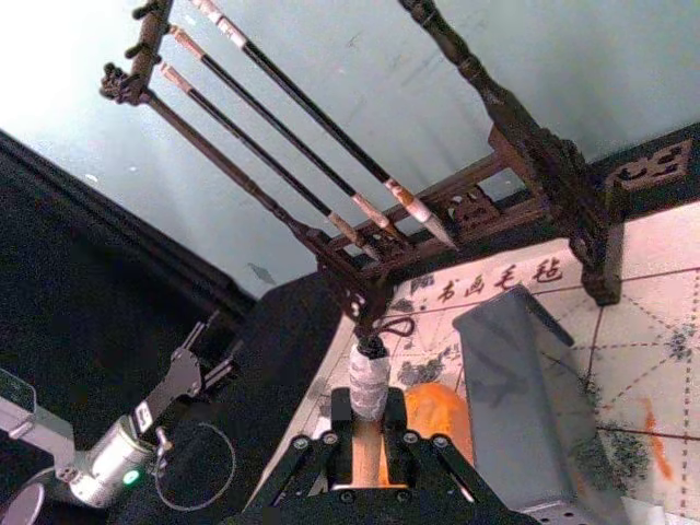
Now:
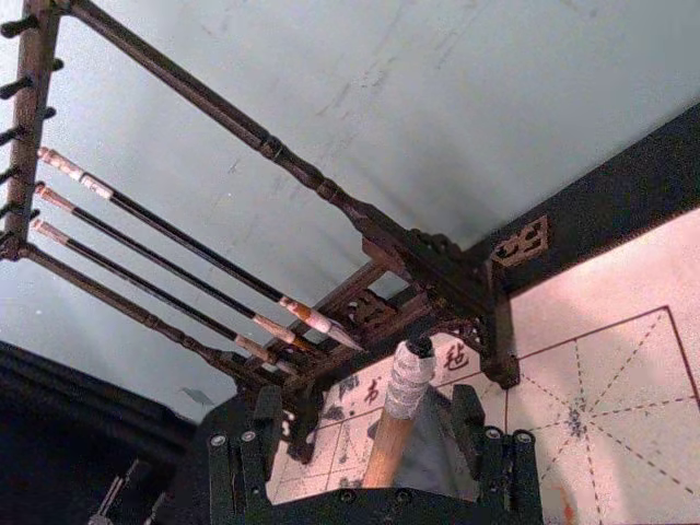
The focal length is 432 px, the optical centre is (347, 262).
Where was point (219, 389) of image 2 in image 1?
[284, 271]
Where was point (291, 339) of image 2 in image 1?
[384, 224]
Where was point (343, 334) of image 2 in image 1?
[440, 227]
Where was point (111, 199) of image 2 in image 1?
[243, 48]
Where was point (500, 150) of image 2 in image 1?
[660, 56]
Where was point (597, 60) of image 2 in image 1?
out of view
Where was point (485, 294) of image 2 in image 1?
[602, 211]
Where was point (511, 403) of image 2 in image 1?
[605, 319]
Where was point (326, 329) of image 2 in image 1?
[424, 219]
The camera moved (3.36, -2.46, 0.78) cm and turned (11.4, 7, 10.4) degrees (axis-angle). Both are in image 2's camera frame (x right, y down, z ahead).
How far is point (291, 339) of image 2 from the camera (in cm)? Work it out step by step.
In image 1: (384, 224)
Lens distortion: small
Without the rotation = (384, 224) rotated by (-11.4, -7, -10.4) degrees = (332, 309)
Shift in x = 332 - 291 = 41 px
Pixels from centre = 332 - 347 = -15 px
Depth = (focal length · move right - pixels from centre · move ahead) / shift = (432 · 3.36 - (-15) · 0.78) / 41 = (1451.52 - (-11.7)) / 41 = 1463.22 / 41 = 35.7 cm
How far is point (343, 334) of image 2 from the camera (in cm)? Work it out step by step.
In image 1: (440, 227)
Lens distortion: small
Without the rotation = (440, 227) rotated by (-11.4, -7, -10.4) degrees = (386, 302)
Shift in x = 386 - 343 = 43 px
Pixels from centre = 386 - 347 = 39 px
Depth = (focal length · move right - pixels from centre · move ahead) / shift = (432 · 3.36 - 39 · 0.78) / 43 = (1451.52 - 30.42) / 43 = 1421.1 / 43 = 33.0 cm
